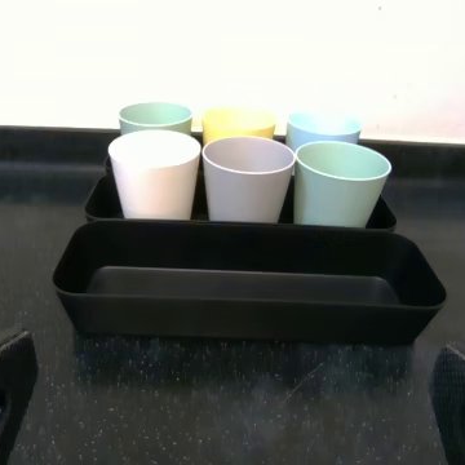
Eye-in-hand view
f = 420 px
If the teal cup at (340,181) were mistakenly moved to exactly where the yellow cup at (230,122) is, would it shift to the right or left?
left
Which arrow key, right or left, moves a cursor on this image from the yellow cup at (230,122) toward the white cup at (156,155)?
left
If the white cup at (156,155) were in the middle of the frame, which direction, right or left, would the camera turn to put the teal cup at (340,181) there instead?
right
